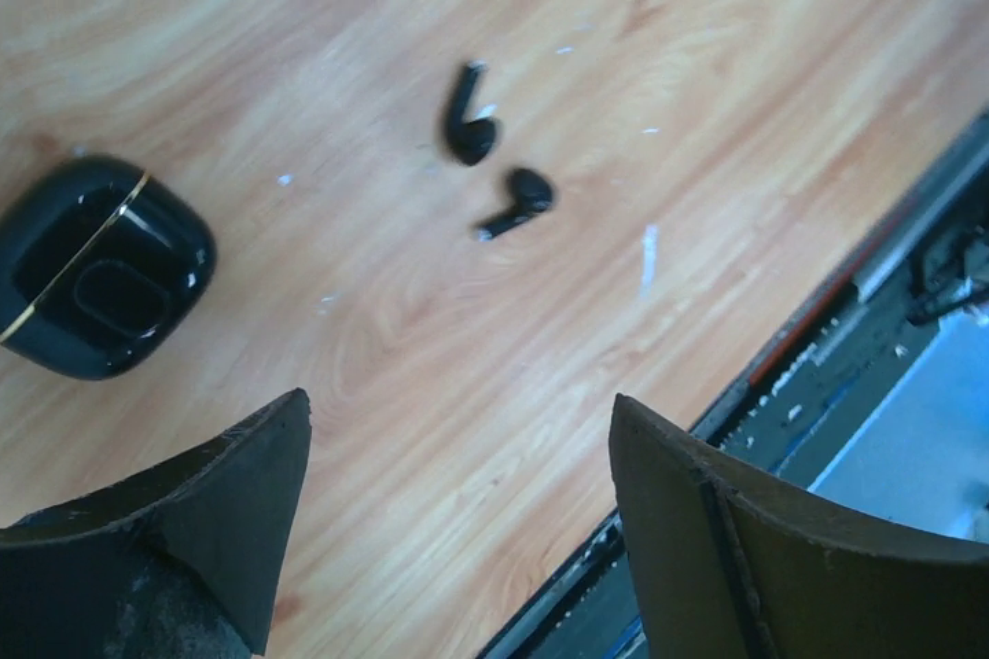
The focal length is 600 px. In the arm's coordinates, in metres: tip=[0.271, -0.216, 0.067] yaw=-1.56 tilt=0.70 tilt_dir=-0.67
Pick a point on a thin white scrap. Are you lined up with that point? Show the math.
Thin white scrap: at (653, 229)
Where the gripper would land if it went straight down: (366, 323)
Error right in the image ≈ 0.133 m
Error up in the image ≈ 0.022 m
Image right, in the arm's axes = (cos(yaw), sin(yaw)) = (cos(-1.56), sin(-1.56)) = (0.011, -1.000)
Image up, in the arm's axes = (-sin(yaw), cos(yaw)) = (1.000, 0.011)
Move = error right × image right + error up × image up = 0.133 × (0.011, -1.000) + 0.022 × (1.000, 0.011) = (0.023, -0.133) m
Target = tip + move = (0.271, -0.216) + (0.023, -0.133) = (0.294, -0.349) m
Length of the move = √(0.023² + (-0.133)²) = 0.135 m
Lined up (within 0.02 m)? 0.135 ≥ 0.02, so no
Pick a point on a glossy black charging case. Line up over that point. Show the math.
Glossy black charging case: at (91, 264)
Where the gripper would land if it went straight down: (366, 323)
Error right in the image ≈ -0.075 m
Error up in the image ≈ 0.035 m
Image right, in the arm's axes = (cos(yaw), sin(yaw)) = (cos(-1.56), sin(-1.56)) = (0.011, -1.000)
Image up, in the arm's axes = (-sin(yaw), cos(yaw)) = (1.000, 0.011)
Move = error right × image right + error up × image up = -0.075 × (0.011, -1.000) + 0.035 × (1.000, 0.011) = (0.034, 0.075) m
Target = tip + move = (0.271, -0.216) + (0.034, 0.075) = (0.305, -0.141) m
Length of the move = √(0.034² + 0.075²) = 0.082 m
Lined up already (within 0.02 m)? 0.082 ≥ 0.02, so no
